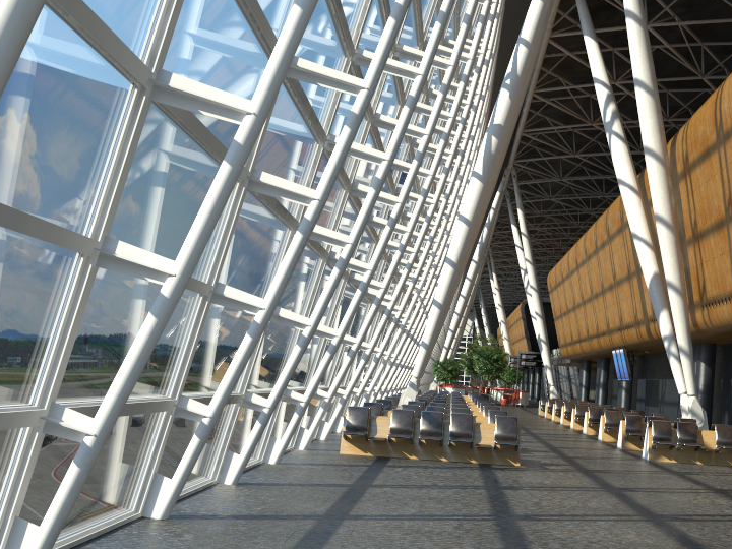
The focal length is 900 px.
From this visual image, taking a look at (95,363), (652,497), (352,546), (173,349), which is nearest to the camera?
(95,363)

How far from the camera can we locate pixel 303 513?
29.7 feet

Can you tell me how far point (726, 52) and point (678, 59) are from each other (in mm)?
3697

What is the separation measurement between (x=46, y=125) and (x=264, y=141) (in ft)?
13.7

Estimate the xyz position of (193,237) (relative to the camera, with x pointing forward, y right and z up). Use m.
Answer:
(5.76, -1.08, 0.22)

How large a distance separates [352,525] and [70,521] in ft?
9.01

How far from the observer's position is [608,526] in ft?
30.5

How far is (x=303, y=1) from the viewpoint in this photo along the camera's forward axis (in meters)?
5.86

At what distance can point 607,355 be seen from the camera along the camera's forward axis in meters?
41.1

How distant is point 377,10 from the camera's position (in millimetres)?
12464

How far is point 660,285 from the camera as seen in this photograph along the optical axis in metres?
24.9

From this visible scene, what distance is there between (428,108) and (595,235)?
1984 centimetres

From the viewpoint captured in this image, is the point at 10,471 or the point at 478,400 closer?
the point at 10,471

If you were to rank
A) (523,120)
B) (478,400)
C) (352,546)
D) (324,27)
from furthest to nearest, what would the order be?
(523,120)
(478,400)
(324,27)
(352,546)

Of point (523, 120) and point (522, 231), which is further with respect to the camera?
point (522, 231)

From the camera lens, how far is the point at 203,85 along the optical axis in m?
5.93

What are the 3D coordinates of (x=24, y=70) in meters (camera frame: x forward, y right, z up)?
(4.65, -1.67, 0.99)

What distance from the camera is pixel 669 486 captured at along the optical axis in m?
13.6

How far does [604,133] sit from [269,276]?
49742 mm

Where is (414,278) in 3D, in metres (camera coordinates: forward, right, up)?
(21.89, 1.18, -0.10)

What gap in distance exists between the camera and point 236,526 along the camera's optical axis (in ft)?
26.7

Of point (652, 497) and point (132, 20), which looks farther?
point (652, 497)

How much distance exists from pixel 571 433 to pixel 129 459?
2175 centimetres
